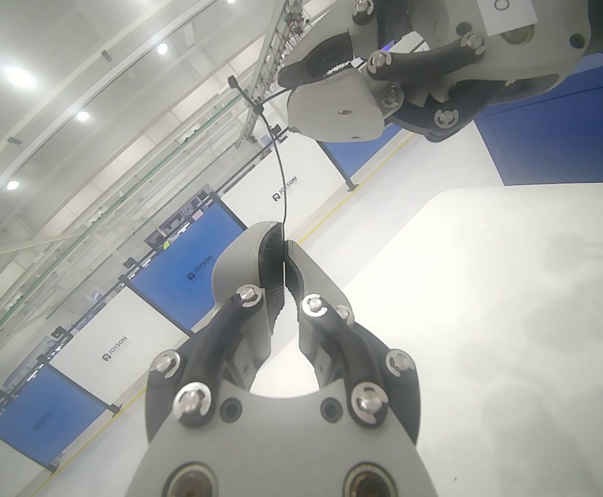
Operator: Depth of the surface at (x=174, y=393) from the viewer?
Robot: Roughly 6.5 cm.
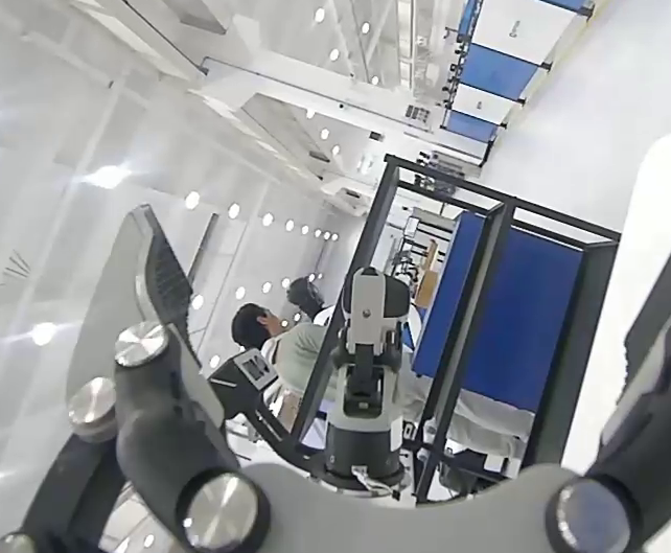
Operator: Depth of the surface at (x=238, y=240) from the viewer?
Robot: Roughly 643.8 cm.
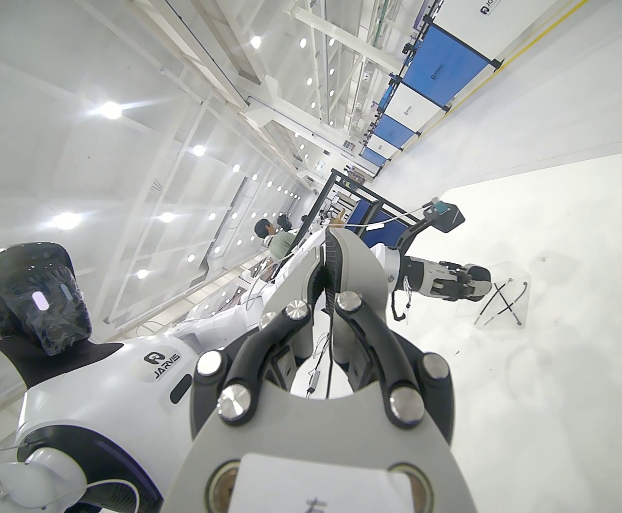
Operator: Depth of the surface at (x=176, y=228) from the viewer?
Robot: Roughly 453.9 cm.
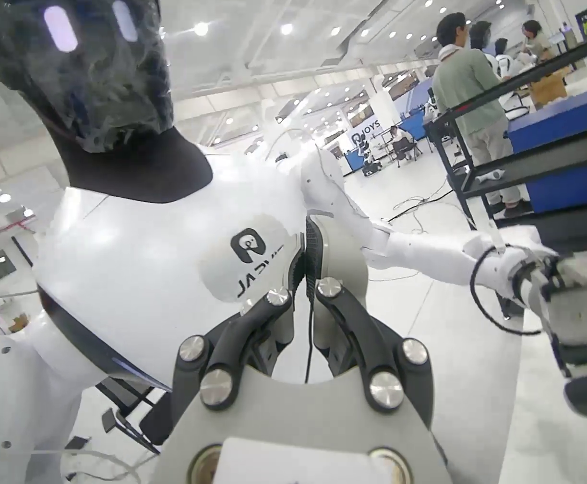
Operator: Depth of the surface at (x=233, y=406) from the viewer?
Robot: Roughly 5.8 cm.
